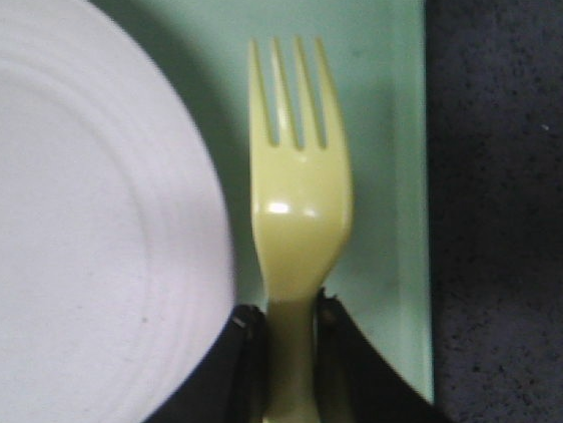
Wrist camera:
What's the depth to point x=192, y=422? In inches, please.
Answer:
2.7 in
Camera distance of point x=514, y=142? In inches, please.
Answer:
6.9 in
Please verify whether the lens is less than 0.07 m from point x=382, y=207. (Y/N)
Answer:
N
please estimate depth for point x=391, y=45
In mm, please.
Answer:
173 mm
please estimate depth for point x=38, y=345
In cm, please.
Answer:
19.6 cm
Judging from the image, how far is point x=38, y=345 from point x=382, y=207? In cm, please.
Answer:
14.3 cm
